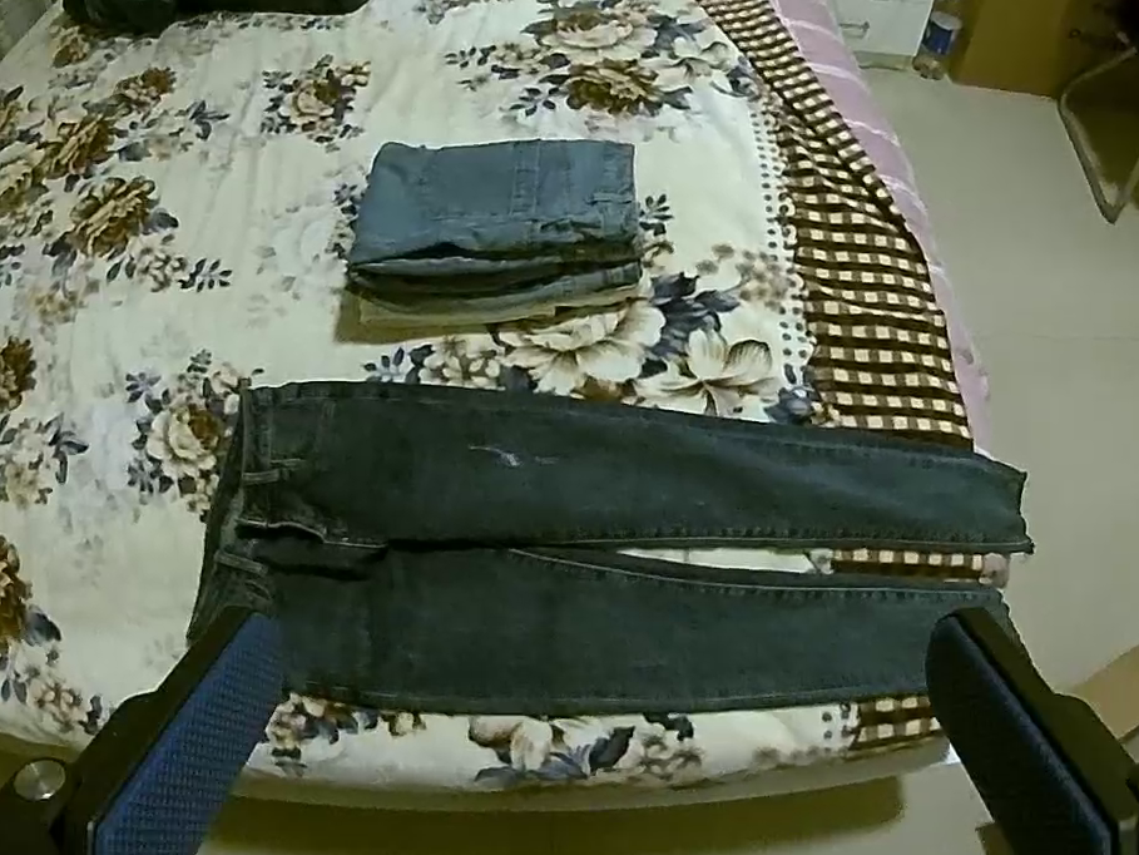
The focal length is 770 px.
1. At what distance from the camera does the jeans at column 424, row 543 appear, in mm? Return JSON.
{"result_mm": 721}
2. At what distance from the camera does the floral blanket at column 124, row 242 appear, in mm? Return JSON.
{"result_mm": 918}
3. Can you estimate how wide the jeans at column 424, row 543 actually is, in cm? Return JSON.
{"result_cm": 30.1}
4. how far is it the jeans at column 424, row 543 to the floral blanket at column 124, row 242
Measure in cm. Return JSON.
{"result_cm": 64.3}
